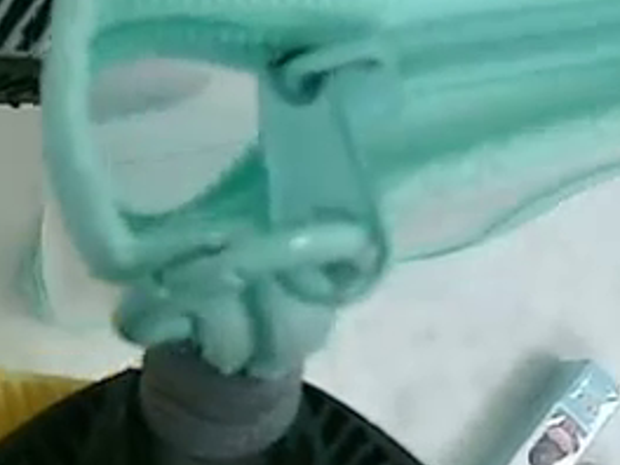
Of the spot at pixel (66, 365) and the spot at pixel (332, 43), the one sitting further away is the spot at pixel (66, 365).
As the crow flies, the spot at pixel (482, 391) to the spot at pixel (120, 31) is 25.7 centimetres.
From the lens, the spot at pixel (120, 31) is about 9.2 centimetres away.
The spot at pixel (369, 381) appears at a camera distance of 32.1 centimetres.
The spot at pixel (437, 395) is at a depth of 32.6 centimetres.
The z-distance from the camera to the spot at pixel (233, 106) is 32.2 centimetres.
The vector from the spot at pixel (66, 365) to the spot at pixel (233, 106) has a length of 9.2 centimetres.
